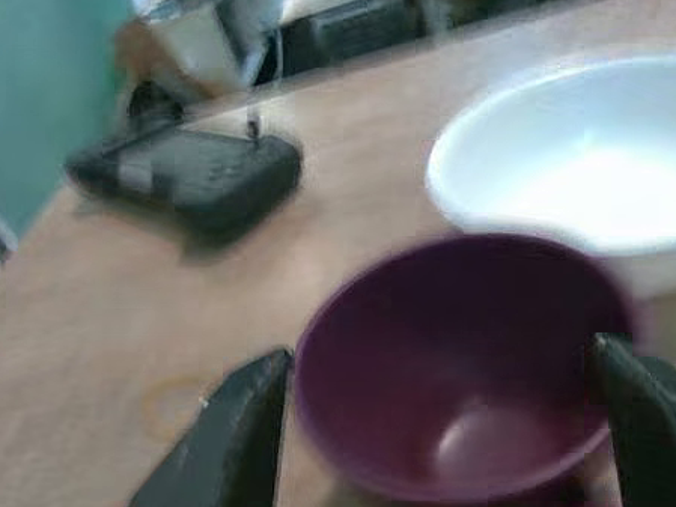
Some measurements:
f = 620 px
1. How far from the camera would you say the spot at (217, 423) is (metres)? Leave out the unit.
0.083
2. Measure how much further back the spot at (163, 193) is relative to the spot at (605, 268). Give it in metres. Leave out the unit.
0.236
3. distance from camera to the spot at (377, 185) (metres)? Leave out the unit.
0.357
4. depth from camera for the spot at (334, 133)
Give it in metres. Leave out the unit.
0.442
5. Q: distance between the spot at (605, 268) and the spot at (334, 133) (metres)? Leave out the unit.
0.307
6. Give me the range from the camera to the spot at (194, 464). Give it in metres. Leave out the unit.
0.075
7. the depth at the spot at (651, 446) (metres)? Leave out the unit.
0.078
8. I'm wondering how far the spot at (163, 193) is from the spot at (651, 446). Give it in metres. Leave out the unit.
0.356
